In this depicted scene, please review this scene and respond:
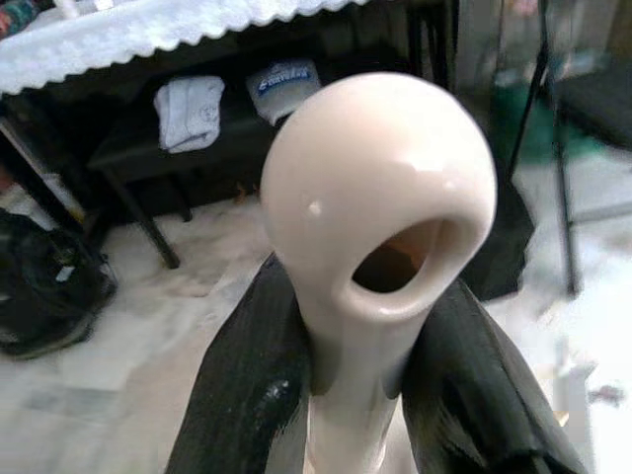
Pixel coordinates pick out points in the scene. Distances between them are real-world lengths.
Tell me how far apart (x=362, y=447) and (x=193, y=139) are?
37.63 inches

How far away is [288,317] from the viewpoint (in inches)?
2.62

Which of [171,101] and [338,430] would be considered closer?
[338,430]

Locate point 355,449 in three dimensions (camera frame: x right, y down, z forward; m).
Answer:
(0.009, 0.054, 0.100)

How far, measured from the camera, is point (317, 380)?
0.252 ft

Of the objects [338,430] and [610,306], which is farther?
[610,306]

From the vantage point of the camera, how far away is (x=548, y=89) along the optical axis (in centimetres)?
88.3

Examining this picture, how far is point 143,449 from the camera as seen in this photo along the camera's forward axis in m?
0.871

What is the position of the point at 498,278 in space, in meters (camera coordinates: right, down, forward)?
(0.407, 0.101, 0.918)

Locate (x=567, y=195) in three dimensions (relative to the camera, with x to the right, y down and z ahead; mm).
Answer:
(553, -88, 899)

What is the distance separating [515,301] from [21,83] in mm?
1281

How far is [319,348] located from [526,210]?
36.29 inches

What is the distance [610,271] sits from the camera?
97.5 cm

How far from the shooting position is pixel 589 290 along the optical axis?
0.946 m

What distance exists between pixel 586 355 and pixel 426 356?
97.1cm

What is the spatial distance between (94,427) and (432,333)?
111.5 centimetres

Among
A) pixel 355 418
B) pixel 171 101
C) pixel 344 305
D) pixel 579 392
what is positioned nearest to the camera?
pixel 344 305

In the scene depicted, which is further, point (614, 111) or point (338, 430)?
point (614, 111)

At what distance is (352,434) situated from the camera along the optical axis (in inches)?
3.68

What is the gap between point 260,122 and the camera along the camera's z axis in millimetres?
970

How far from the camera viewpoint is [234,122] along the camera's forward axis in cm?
98.8

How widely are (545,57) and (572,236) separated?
39.6 centimetres

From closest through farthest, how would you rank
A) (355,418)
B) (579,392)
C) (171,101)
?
(355,418) → (579,392) → (171,101)
